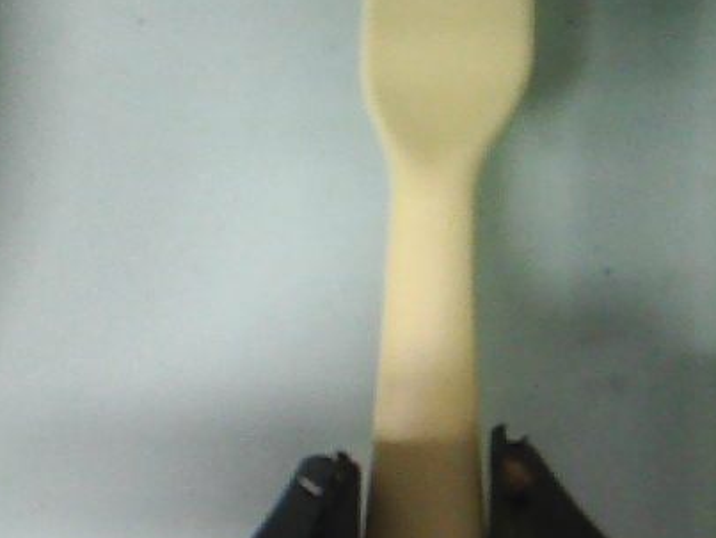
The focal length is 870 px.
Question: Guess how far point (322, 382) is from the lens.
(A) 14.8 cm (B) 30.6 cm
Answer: A

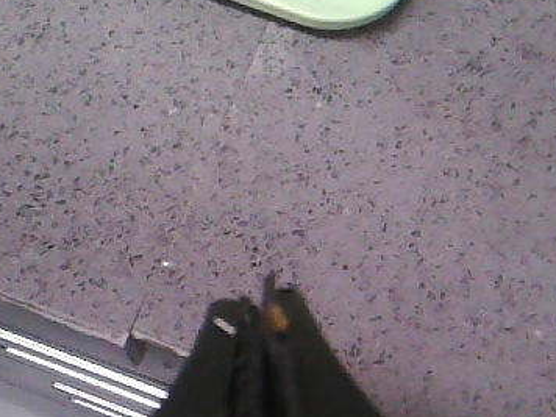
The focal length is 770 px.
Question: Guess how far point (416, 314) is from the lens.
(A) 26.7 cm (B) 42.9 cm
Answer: A

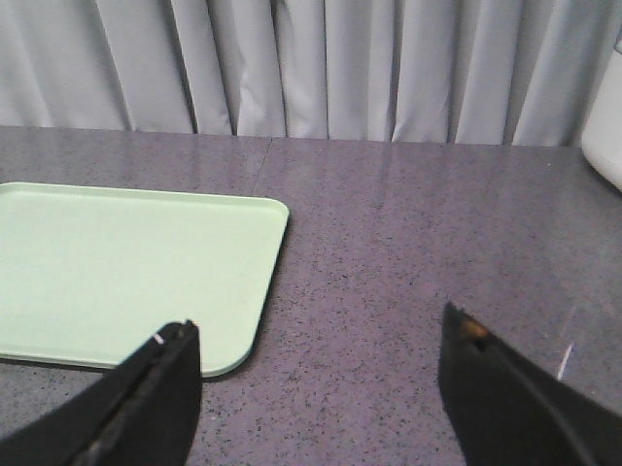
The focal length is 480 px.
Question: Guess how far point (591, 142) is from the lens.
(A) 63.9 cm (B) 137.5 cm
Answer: A

